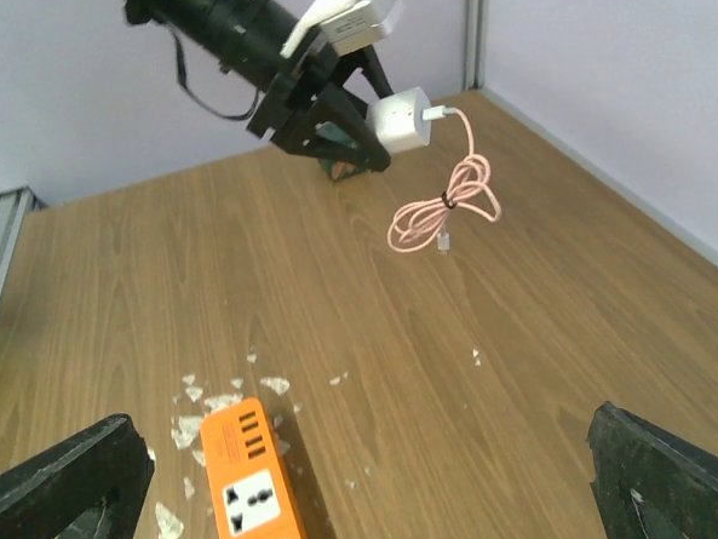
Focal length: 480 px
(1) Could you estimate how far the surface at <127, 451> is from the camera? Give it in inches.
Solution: Looks like 3.4 inches.
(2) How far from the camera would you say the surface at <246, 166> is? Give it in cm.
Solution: Around 67.9 centimetres.
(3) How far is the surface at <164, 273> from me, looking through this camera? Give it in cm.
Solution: 53.4 centimetres, roughly.
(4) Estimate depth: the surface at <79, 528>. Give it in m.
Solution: I'd estimate 0.080 metres.
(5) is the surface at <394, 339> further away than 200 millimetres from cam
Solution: yes
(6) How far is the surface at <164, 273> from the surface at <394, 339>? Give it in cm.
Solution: ~27.8 centimetres
